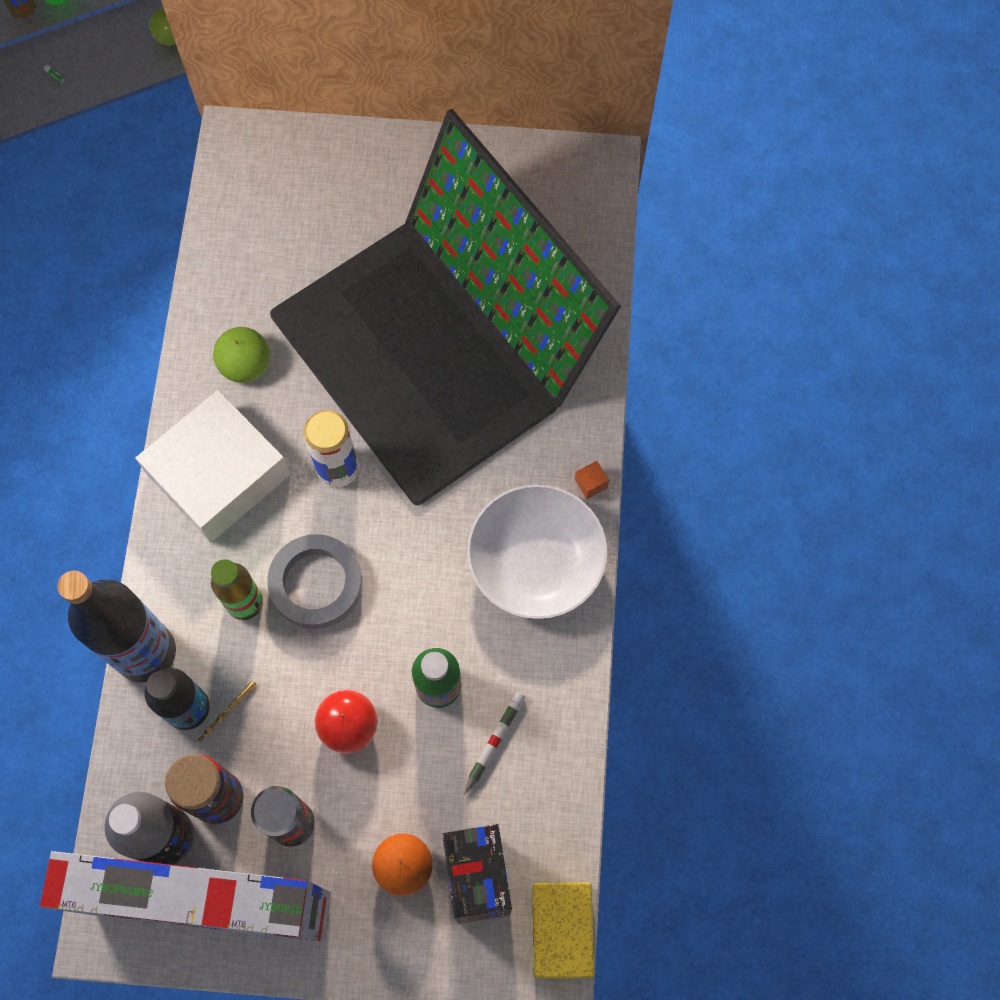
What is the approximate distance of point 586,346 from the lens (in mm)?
1674

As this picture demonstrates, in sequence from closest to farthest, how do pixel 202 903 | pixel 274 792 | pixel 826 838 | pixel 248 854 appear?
pixel 202 903, pixel 274 792, pixel 248 854, pixel 826 838

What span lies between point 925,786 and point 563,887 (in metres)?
1.144

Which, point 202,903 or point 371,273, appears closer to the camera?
point 202,903

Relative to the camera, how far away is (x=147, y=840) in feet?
4.799

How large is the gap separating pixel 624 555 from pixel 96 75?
1512 millimetres

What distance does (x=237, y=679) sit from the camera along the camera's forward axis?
166.6 cm

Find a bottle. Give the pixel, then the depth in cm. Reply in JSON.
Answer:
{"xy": [176, 698], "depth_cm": 154.3}

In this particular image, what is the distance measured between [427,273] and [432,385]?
16.0cm

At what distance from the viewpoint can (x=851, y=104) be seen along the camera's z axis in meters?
2.930

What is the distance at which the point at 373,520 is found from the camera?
5.679ft

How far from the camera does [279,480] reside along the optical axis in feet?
5.697

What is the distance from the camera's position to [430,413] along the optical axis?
176.5 cm

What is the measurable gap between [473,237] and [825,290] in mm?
1245

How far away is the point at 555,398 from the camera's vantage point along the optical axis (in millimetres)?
1762

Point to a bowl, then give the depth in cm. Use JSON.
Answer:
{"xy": [537, 551], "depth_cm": 171.4}

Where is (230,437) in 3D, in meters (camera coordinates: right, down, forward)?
(-0.330, -0.076, 1.700)

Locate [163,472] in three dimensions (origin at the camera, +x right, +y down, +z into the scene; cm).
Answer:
(-40.8, -3.3, 168.5)

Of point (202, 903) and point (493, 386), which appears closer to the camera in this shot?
point (202, 903)
